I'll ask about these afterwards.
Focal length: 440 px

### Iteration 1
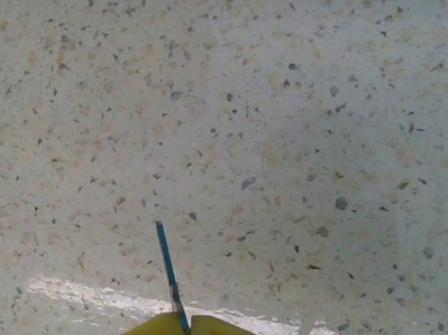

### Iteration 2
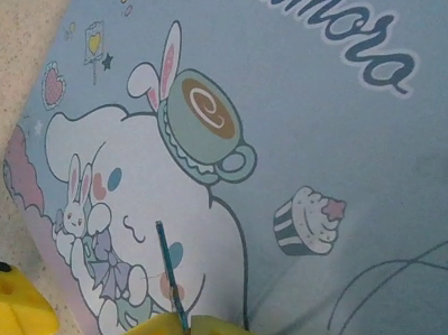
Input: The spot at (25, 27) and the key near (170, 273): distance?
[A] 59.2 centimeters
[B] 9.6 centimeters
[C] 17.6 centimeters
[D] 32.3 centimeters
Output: D
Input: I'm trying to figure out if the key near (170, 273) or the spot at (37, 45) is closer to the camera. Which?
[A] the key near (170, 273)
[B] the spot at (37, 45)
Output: A
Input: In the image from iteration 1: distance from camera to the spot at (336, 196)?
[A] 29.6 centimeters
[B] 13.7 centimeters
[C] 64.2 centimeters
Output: B
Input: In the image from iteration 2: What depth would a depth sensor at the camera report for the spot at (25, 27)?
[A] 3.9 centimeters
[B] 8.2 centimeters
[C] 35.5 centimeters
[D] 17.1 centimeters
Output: C
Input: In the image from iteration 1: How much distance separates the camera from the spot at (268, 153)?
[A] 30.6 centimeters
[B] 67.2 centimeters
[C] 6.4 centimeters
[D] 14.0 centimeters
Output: D
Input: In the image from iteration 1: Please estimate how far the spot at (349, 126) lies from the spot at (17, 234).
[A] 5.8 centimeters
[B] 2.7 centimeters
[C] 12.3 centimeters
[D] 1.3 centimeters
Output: C
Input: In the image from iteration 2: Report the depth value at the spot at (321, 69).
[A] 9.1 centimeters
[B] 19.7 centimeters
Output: A
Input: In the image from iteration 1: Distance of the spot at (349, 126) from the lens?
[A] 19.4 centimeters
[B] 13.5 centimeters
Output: B
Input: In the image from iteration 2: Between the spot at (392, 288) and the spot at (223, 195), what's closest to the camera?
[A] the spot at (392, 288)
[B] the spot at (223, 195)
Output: A
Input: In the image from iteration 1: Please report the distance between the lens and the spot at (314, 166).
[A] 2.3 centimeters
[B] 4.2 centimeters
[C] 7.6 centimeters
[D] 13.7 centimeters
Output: D
